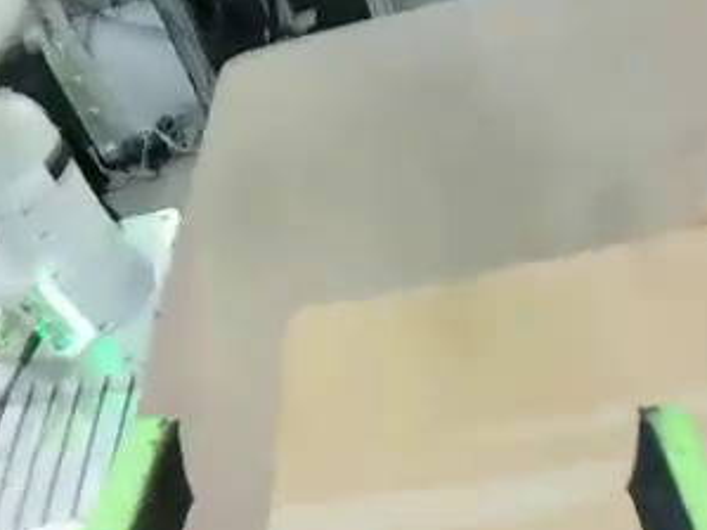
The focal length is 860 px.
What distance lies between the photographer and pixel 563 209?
59.6cm

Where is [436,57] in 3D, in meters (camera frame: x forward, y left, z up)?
(0.784, -0.078, 0.194)

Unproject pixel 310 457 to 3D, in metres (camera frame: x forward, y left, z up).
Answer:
(0.383, 0.019, -0.088)

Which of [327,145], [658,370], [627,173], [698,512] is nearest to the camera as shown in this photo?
[698,512]

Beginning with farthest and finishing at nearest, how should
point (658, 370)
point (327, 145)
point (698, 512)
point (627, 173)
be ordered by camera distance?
point (327, 145)
point (627, 173)
point (658, 370)
point (698, 512)

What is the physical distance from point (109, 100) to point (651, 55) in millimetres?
1876

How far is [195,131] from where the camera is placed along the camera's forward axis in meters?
2.340

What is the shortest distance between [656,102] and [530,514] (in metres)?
0.425

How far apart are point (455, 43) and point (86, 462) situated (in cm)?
51.7

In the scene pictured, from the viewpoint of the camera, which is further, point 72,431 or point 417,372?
point 72,431

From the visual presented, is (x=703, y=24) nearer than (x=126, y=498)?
No

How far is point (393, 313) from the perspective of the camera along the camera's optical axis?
435mm

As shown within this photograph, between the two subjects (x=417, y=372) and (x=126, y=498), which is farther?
(x=417, y=372)

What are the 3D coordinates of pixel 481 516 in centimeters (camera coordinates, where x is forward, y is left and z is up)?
(33.8, -5.2, -10.4)

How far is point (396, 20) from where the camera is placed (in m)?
0.860

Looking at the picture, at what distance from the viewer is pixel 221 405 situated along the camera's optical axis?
1.828ft

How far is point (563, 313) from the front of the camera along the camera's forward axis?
0.403m

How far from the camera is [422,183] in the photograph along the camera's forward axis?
660 millimetres

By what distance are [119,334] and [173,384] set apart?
0.250 meters

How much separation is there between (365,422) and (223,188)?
0.385 meters

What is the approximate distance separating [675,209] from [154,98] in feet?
6.392

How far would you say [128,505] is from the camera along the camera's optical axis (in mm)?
119

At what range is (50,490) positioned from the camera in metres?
0.706
